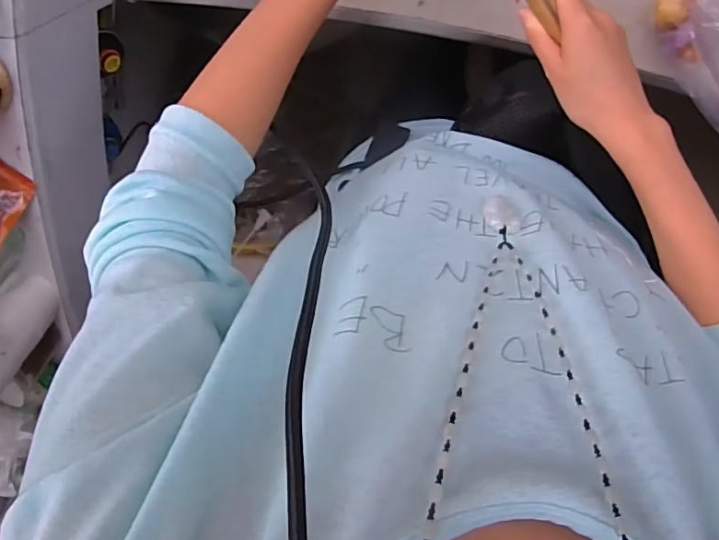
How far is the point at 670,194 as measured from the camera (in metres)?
0.324

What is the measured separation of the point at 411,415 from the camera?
212 millimetres

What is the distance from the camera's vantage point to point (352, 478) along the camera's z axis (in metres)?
0.191

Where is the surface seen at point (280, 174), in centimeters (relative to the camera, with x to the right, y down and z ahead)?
(-14.3, -17.0, 100.2)

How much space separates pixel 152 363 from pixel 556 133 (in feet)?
1.177

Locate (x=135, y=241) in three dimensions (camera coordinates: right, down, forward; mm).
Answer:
(-112, -13, 266)

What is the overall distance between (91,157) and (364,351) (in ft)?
1.400

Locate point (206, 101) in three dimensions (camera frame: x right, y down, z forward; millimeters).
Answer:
(-92, -98, 317)

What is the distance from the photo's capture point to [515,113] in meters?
0.424

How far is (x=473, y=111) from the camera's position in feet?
1.460

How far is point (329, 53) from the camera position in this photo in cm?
94.8

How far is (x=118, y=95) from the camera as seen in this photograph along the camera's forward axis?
78.1 cm

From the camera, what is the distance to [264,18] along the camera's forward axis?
32.6 centimetres

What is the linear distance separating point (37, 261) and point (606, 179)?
530 millimetres

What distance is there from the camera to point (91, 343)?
225mm
